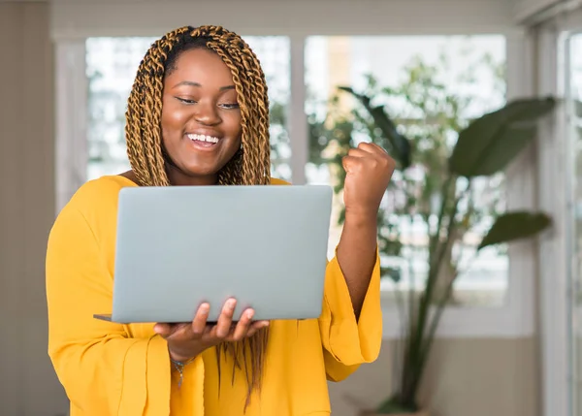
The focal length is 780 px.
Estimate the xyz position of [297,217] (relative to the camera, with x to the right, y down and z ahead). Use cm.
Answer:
(1, 1, 107)

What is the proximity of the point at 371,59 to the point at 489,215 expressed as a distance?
1133 mm

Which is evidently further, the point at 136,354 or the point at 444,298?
the point at 444,298

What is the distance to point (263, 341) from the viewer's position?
1296mm

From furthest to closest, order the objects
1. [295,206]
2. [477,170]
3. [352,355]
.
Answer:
[477,170] → [352,355] → [295,206]

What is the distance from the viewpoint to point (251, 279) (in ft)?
3.48

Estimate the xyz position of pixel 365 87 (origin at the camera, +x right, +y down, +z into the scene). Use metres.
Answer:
(0.43, -0.70, 4.51)

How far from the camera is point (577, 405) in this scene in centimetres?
406

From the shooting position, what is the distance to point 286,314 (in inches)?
42.5

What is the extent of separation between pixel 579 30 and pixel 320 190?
10.6ft

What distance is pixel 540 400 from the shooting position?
4.46 meters

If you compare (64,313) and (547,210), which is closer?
(64,313)

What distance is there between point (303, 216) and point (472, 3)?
3.68 meters

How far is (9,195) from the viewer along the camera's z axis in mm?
4469

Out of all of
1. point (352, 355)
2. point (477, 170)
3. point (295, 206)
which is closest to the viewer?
point (295, 206)

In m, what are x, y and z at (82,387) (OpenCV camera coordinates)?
(-0.31, 0.27, 1.16)

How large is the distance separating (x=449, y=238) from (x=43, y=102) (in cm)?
242

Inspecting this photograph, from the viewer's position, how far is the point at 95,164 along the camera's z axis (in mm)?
4508

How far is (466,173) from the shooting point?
13.0ft

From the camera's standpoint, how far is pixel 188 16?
4.35 m

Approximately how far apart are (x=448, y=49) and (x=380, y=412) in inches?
82.3

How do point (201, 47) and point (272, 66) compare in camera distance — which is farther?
point (272, 66)

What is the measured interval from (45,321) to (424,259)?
2220 millimetres
